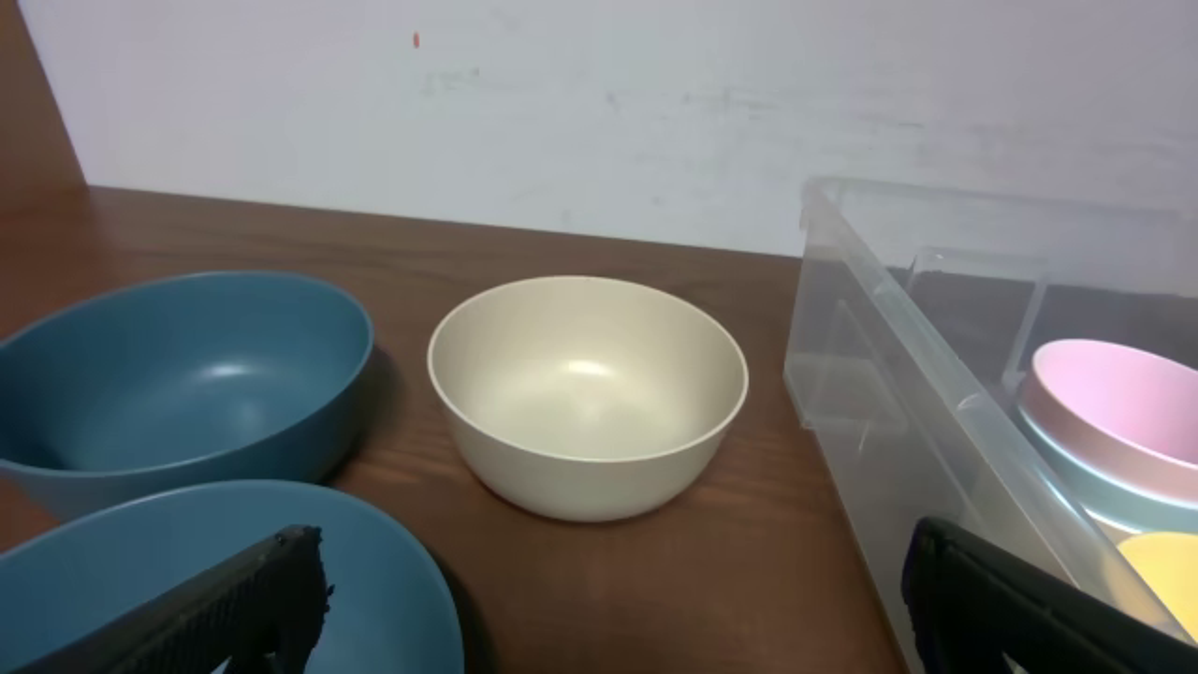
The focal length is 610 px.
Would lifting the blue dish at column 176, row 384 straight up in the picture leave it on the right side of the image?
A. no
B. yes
A. no
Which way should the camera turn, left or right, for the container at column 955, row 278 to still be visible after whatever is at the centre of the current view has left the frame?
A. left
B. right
B. right
